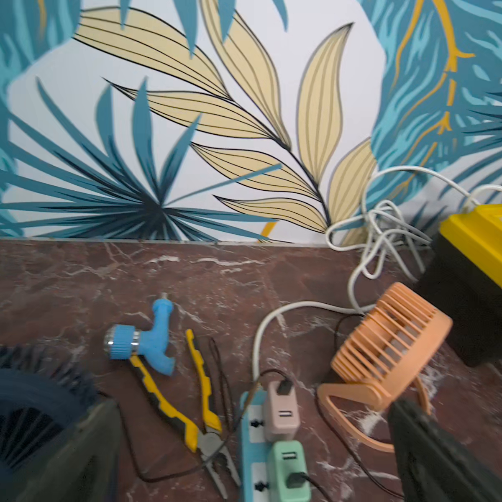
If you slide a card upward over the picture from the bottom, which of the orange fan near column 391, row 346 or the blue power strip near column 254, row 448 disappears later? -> The orange fan.
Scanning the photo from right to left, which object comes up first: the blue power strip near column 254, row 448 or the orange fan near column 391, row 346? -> The orange fan.
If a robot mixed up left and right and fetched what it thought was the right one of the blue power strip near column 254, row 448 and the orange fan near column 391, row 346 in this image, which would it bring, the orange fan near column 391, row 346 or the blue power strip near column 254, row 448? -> The blue power strip.
